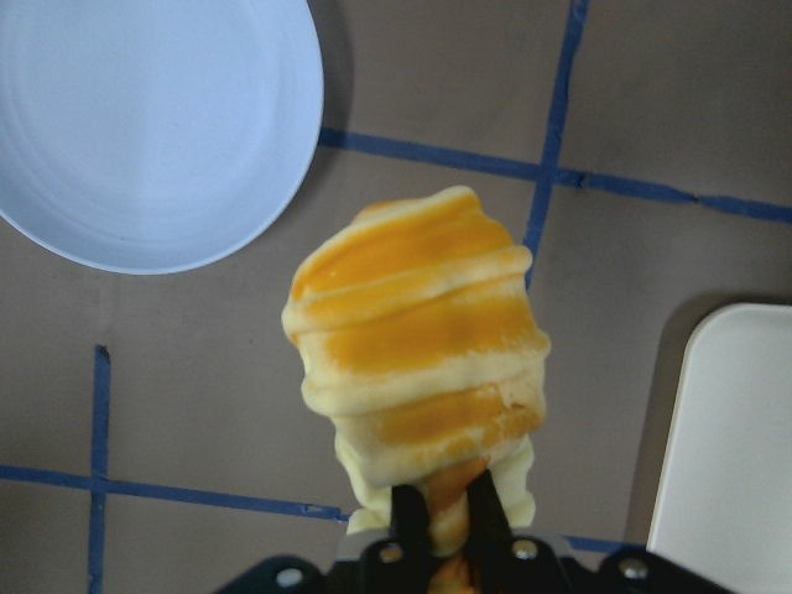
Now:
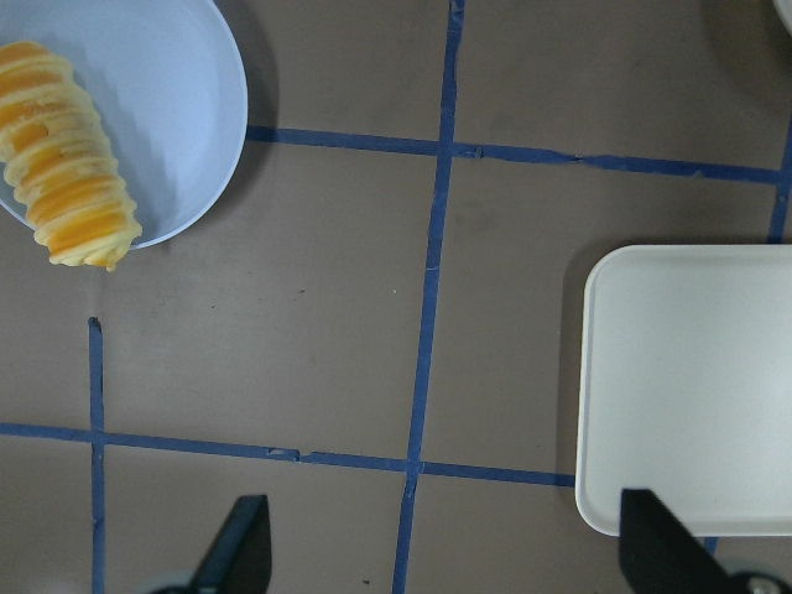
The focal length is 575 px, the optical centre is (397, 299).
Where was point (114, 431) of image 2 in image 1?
[119, 478]
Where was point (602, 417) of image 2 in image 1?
[684, 486]
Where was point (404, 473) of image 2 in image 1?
hidden
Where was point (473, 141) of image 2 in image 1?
[580, 168]
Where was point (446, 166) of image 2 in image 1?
[545, 194]
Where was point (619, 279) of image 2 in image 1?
[724, 337]
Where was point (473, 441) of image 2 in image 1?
[539, 504]
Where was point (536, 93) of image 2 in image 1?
[660, 118]
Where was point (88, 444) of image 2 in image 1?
[87, 492]
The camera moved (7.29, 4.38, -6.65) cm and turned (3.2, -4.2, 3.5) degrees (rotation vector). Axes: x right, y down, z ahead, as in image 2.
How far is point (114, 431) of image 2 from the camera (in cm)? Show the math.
Match in image 1: (119, 478)
Lens distortion: small
Corrected for the turn = (119, 478) rotated by (-3.2, 4.2, -3.5) degrees = (177, 523)
Parallax in y = 523 - 431 = 92 px
Pixels from centre = 523 - 299 = 224 px
Depth = (focal length * move down - pixels from centre * move ahead) / parallax = (575 * 4.38 - 224 * (-6.65)) / 92 = (2518.5 - (-1489.6)) / 92 = 4008.1 / 92 = 43.6 cm
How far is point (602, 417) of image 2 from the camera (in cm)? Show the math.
Match in image 1: (684, 486)
Lens distortion: small
Corrected for the turn = (684, 486) rotated by (-3.2, 4.2, -3.5) degrees = (758, 510)
Parallax in x = 758 - 602 = 156 px
Pixels from centre = 758 - 397 = 361 px
Depth = (focal length * move right - pixels from centre * move ahead) / parallax = (575 * 7.29 - 361 * (-6.65)) / 156 = (4191.75 - (-2400.65)) / 156 = 6592.4 / 156 = 42.3 cm
